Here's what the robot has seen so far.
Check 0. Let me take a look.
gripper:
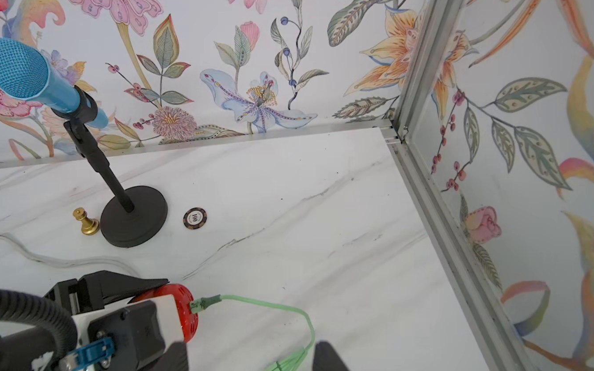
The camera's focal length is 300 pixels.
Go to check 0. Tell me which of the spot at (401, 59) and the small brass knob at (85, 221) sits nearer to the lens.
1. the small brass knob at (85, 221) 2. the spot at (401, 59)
1.
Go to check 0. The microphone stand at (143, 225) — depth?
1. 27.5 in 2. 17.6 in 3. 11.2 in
2.
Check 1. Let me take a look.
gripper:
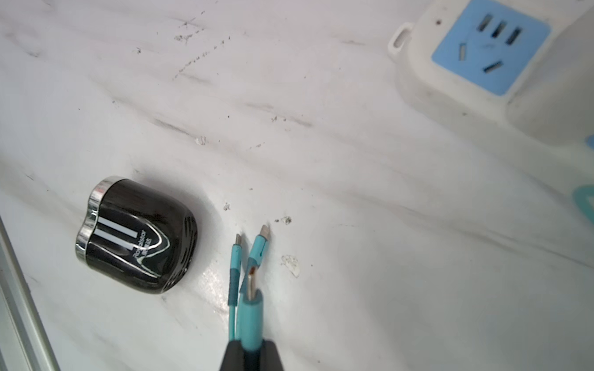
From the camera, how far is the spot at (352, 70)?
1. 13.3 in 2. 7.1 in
2.
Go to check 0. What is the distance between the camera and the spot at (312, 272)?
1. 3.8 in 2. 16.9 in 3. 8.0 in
2.
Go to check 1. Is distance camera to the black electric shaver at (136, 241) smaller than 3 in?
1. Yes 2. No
2.
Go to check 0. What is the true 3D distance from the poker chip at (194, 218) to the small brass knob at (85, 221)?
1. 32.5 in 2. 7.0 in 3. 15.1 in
2.
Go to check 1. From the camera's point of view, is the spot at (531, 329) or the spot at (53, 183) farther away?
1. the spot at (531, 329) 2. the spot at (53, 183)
2.
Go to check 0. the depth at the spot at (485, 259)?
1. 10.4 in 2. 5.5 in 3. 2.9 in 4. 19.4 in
4.
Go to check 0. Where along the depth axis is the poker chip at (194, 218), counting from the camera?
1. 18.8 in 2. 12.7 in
1.
